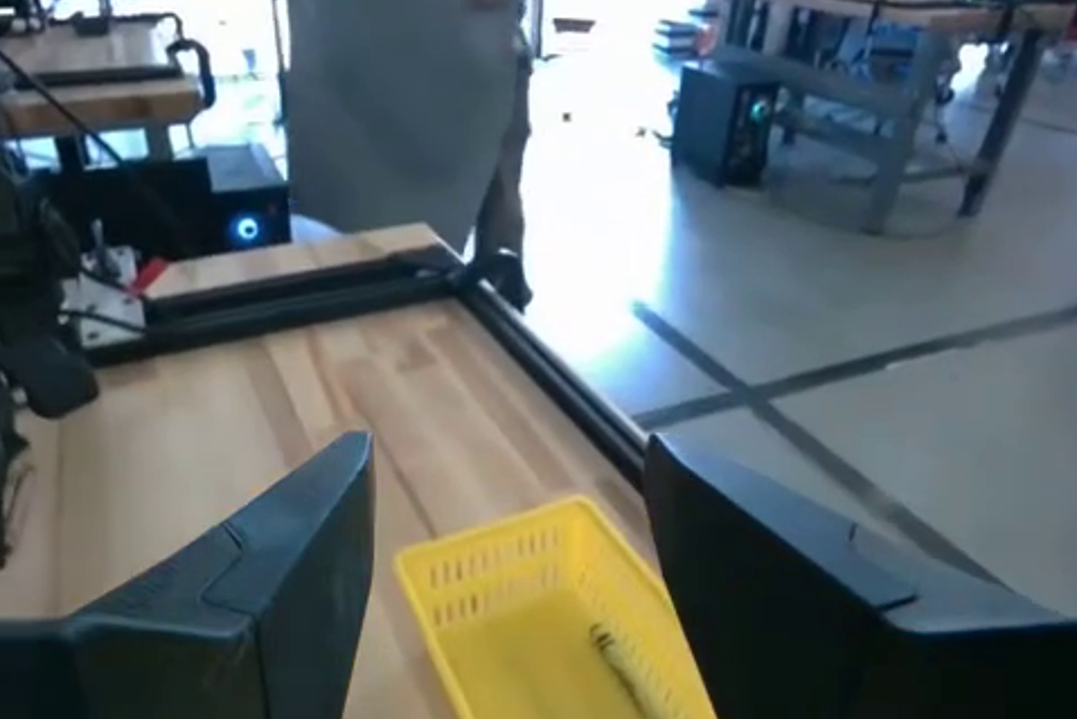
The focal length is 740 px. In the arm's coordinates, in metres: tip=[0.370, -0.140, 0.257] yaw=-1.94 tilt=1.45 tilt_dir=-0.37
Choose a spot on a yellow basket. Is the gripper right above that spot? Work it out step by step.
Yellow basket: at (541, 607)
Going straight down, the gripper lands: below the image
Offset right in the image: about 0.036 m
Offset up in the image: about 0.197 m
Image right, in the arm's axes = (cos(yaw), sin(yaw)) = (cos(-1.94), sin(-1.94)) = (-0.361, -0.933)
Image up, in the arm's axes = (-sin(yaw), cos(yaw)) = (0.933, -0.361)
Move = offset right * image right + offset up * image up = 0.036 * (-0.361, -0.933) + 0.197 * (0.933, -0.361) = (0.171, -0.105) m
Target = tip + move = (0.370, -0.140) + (0.171, -0.105) = (0.541, -0.245) m
Distance to move = sqrt(0.171^2 + (-0.105)^2) = 0.201 m
Lined up (within 0.02 m)? 0.201 >= 0.02, so no
